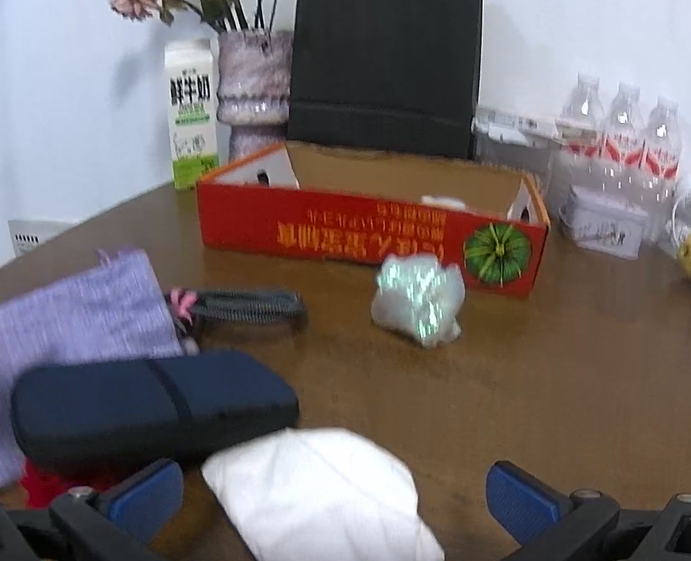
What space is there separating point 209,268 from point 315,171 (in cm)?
26.6

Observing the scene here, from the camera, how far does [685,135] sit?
0.537 metres

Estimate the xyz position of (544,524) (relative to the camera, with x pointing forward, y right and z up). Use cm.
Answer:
(8.8, 4.6, -5.4)

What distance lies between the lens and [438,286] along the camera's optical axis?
0.302 m

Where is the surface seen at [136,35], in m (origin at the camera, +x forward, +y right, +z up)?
(0.771, -0.403, 0.505)

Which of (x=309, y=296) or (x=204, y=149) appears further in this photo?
(x=204, y=149)

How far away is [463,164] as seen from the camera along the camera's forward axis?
0.573 metres

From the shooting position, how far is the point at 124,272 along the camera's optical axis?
0.814 ft

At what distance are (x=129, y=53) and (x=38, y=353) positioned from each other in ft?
2.663

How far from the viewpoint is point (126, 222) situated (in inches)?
21.70

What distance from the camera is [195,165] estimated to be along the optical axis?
67.2cm

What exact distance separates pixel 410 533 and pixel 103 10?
3.450 ft

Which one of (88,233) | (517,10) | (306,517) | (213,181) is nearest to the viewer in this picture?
(306,517)

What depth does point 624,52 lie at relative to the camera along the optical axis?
1.739 ft

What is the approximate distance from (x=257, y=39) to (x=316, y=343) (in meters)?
0.487

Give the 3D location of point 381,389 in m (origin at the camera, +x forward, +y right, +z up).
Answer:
(0.274, 0.022, -0.065)

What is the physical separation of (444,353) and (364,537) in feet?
0.548

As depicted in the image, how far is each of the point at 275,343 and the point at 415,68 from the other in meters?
0.420

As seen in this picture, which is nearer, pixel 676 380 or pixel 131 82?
pixel 676 380

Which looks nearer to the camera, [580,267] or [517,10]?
[580,267]

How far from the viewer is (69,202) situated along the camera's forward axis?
100.8cm

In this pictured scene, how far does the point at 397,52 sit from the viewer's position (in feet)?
1.813

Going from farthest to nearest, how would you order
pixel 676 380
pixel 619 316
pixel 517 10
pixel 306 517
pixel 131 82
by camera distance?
pixel 131 82 → pixel 517 10 → pixel 619 316 → pixel 676 380 → pixel 306 517
